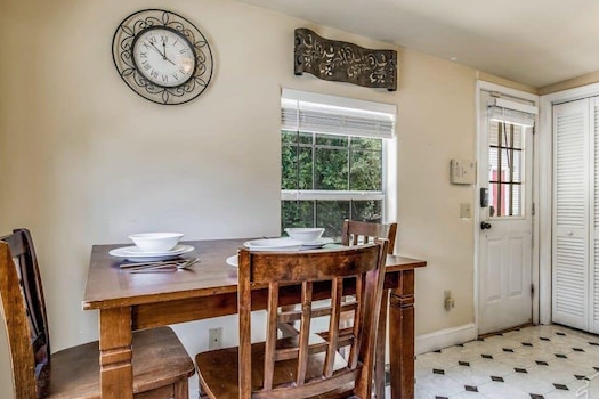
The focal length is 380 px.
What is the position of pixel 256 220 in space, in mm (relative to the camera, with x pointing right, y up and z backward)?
(-251, -123, -2231)

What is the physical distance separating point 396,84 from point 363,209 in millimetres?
946

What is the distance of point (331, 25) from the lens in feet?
8.01

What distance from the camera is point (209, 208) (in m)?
2.11

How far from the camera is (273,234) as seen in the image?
228cm

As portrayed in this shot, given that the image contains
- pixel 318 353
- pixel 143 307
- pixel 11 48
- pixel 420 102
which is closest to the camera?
pixel 143 307

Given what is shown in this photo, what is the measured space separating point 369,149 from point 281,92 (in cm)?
79

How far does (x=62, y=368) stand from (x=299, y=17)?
215 centimetres

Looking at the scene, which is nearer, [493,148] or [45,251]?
[45,251]

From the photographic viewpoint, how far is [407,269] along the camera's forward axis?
1460 mm

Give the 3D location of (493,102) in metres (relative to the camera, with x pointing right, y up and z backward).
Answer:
(1.73, 0.87, -3.24)

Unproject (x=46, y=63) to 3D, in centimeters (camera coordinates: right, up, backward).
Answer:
(-115, 62, -177)

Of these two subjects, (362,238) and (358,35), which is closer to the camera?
(362,238)

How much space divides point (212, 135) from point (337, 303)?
1384mm

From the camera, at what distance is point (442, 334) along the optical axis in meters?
2.95

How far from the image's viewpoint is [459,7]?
214cm

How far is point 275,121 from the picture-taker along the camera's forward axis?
2.29m

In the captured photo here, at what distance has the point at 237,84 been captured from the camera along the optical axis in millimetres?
2185

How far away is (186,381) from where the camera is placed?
52.3 inches

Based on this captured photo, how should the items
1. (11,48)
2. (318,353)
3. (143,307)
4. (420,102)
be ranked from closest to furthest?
(143,307) < (318,353) < (11,48) < (420,102)

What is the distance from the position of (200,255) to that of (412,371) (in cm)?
98

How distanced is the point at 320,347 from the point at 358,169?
1712 millimetres
